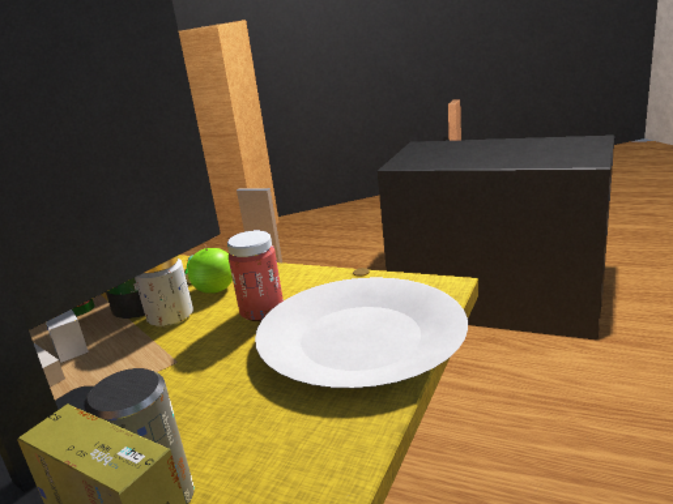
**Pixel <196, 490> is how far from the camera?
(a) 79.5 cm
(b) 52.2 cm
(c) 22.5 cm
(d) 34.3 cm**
b

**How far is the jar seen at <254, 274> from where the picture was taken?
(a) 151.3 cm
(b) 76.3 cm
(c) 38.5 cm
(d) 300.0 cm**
b

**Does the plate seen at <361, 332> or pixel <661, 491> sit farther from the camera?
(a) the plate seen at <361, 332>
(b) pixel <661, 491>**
b

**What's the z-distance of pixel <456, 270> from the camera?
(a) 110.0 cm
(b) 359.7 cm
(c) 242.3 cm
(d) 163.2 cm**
c

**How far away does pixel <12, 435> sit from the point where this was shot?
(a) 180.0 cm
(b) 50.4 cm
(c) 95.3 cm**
b

